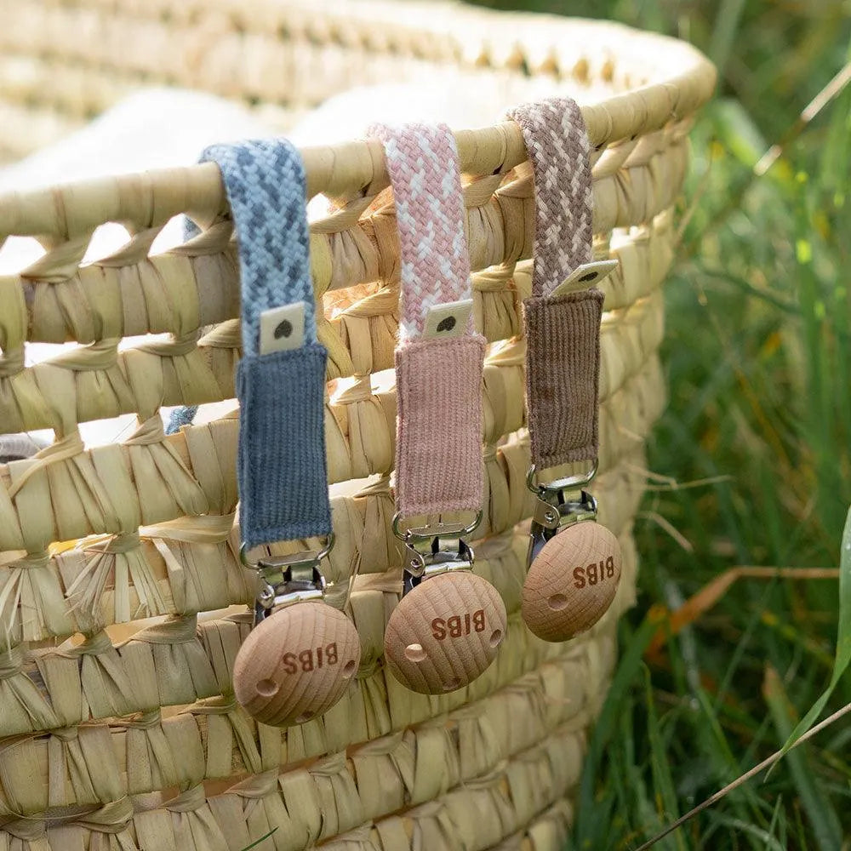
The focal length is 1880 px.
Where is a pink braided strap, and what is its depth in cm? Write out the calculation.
Position in the image: (431, 352)
Edges: (424, 124), (441, 512)
Size in the image = sqrt((441 - 424)^2 + (512 - 124)^2) = 388 px
Real size: about 10.9 cm
Distance = focal length * real size / size in the image = 1880 * 10.9 / 388 = 52.8 cm
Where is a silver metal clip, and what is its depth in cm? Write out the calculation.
Position in the image: (558, 507)
Edges: (526, 563), (595, 460)
Size in the image = sqrt((595 - 526)^2 + (563 - 460)^2) = 124 px
Real size: about 3.8 cm
Distance = focal length * real size / size in the image = 1880 * 3.8 / 124 = 57.6 cm
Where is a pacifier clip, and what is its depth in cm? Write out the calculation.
Position in the image: (282, 445)
Edges: (265, 143), (299, 722)
Size in the image = sqrt((299 - 265)^2 + (722 - 143)^2) = 580 px
Real size: about 15.6 cm
Distance = focal length * real size / size in the image = 1880 * 15.6 / 580 = 50.6 cm
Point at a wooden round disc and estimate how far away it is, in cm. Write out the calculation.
Position in the image: (296, 664)
Edges: (245, 708), (347, 618)
Size in the image = sqrt((347 - 245)^2 + (708 - 618)^2) = 136 px
Real size: about 3.7 cm
Distance = focal length * real size / size in the image = 1880 * 3.7 / 136 = 51.1 cm
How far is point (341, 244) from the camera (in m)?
0.521
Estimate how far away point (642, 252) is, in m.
0.631
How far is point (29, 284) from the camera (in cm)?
48.6
